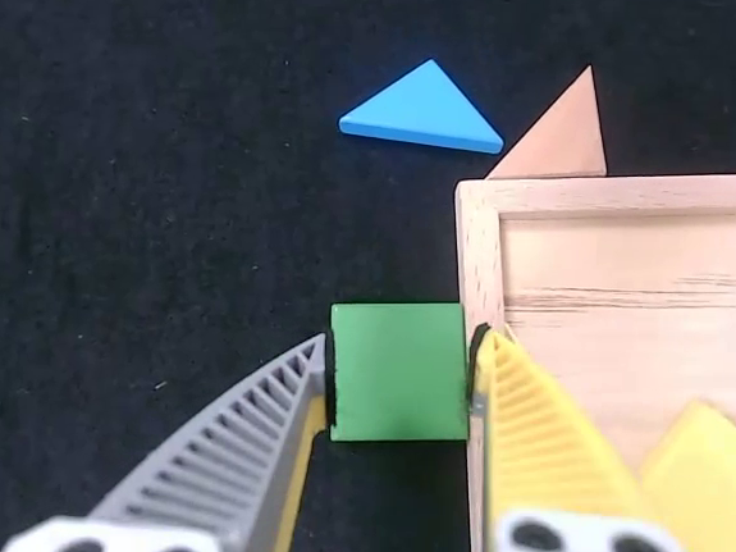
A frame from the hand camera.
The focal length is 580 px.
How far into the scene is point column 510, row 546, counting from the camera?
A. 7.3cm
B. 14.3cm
A.
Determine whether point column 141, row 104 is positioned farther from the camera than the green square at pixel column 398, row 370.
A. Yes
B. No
A.
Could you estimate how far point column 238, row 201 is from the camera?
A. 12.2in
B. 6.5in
B.
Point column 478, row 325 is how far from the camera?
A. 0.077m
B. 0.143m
B.
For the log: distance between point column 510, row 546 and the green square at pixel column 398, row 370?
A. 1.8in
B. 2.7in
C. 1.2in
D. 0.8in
B.
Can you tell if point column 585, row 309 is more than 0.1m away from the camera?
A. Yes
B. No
A.
